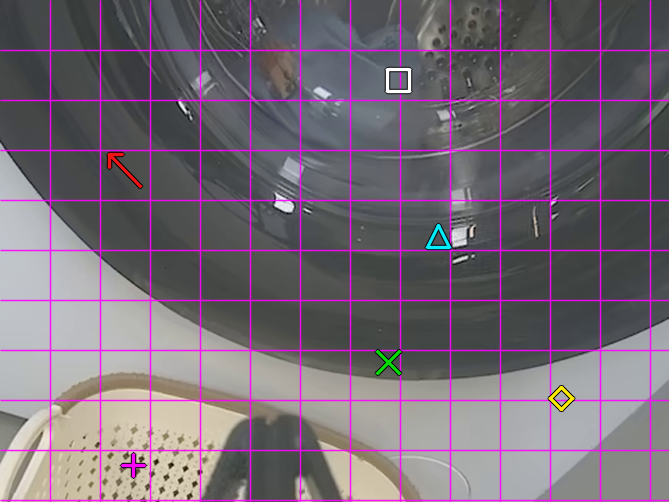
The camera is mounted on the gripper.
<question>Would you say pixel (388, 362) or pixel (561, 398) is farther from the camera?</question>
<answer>pixel (561, 398)</answer>
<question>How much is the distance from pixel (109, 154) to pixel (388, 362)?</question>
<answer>20.2 centimetres</answer>
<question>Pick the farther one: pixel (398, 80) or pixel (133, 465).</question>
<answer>pixel (133, 465)</answer>
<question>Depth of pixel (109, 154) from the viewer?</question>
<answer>35.1 centimetres</answer>
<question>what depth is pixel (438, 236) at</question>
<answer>39.7 centimetres</answer>
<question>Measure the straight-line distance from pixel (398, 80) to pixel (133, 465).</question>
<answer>34.7 centimetres</answer>
